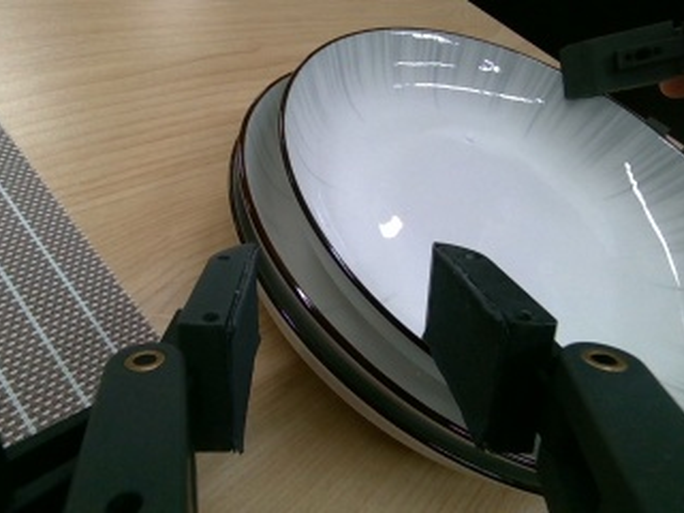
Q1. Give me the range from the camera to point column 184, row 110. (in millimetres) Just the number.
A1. 203

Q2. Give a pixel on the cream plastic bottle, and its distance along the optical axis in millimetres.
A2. No cream plastic bottle visible

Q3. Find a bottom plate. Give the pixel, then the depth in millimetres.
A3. column 278, row 289, 105 millimetres

